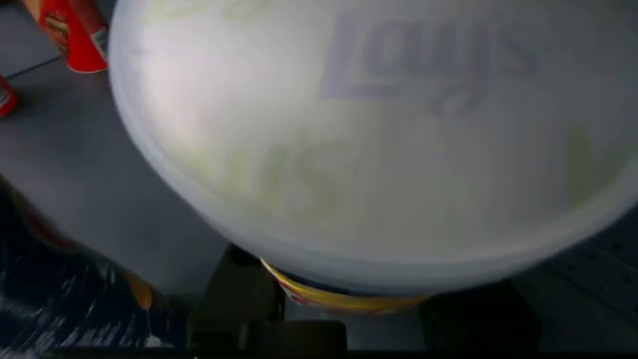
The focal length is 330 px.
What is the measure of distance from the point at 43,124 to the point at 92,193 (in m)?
0.126

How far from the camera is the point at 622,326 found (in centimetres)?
25.8

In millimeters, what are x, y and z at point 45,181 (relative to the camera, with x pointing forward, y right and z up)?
(310, -260, -3)

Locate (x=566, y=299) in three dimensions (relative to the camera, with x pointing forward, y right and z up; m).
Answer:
(0.267, 0.206, -0.099)

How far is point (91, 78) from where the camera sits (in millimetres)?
404

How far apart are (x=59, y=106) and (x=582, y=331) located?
21.86 inches

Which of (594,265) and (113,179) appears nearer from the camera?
(594,265)

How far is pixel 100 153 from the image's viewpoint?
33.4cm

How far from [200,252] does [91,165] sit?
15.8cm

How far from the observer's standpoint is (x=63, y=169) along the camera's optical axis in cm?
32.0

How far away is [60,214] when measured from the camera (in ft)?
0.950

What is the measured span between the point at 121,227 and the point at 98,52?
23.4cm

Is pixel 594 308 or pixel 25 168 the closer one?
pixel 594 308

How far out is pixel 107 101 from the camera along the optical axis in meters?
0.381

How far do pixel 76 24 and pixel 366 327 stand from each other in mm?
422

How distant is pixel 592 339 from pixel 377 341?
0.169m

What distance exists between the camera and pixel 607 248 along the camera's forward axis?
235 mm

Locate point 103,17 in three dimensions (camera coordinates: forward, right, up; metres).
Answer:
(0.374, -0.247, 0.187)

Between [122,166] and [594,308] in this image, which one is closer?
[594,308]

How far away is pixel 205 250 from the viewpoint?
0.275 m

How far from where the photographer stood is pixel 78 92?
1.270 ft
